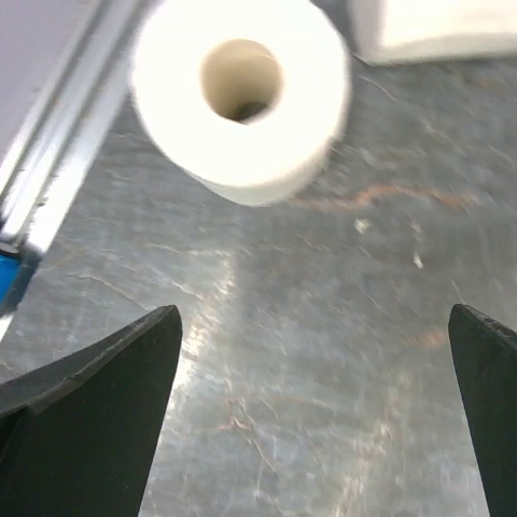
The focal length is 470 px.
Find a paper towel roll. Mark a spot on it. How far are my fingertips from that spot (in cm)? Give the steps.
Where the fingertips would meet: pixel (314, 318), depth ≈ 14.9 cm
Paper towel roll: pixel (241, 85), depth ≈ 24.7 cm
Forward = object depth - fingertip depth = 24.7 - 14.9 = 9.8 cm
Right of the fingertips ≈ -4.0 cm
Down from the fingertips ≈ -11.1 cm
Straight-line distance = √(forward² + right² + down²) = √(9.8² + (-4.0)² + (-11.1)²) = 15.3 cm
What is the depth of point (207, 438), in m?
0.323
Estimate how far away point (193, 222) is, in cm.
32.0
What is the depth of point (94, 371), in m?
0.092
